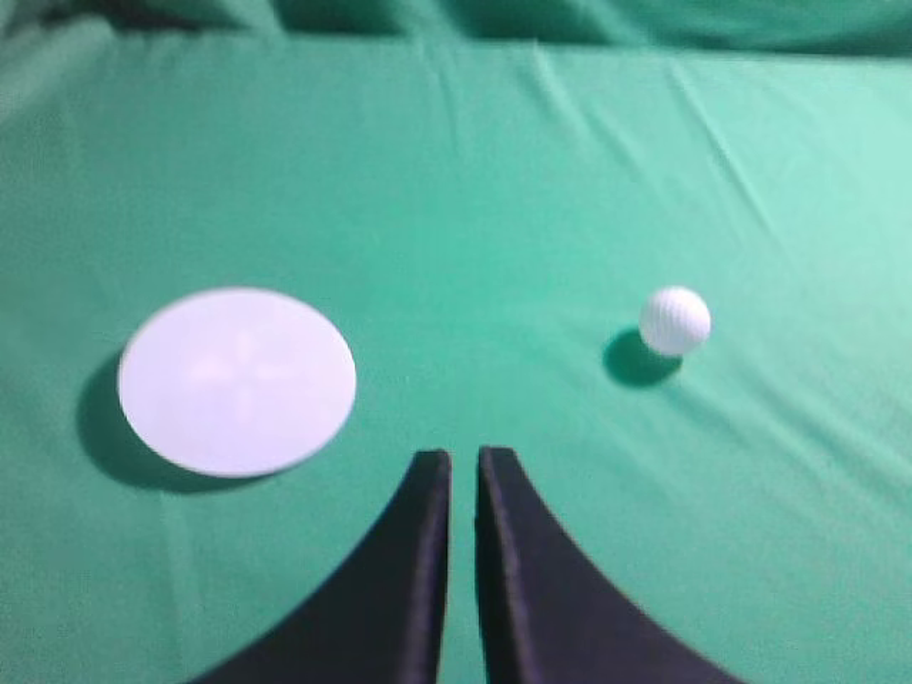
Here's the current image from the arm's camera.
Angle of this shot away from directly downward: 42°
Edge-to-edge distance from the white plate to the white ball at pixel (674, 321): 16.6 cm
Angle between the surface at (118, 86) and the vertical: 90°
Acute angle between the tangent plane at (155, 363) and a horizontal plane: 8°
